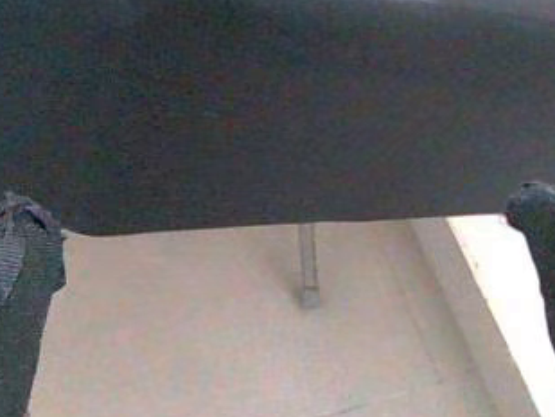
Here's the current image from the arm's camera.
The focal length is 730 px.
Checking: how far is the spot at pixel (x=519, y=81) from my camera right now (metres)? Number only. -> 0.234
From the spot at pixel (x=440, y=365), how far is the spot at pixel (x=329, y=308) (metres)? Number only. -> 0.186
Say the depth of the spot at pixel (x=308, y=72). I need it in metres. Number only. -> 0.197
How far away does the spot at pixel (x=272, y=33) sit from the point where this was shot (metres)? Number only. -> 0.181
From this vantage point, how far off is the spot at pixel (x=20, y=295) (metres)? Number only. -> 0.084
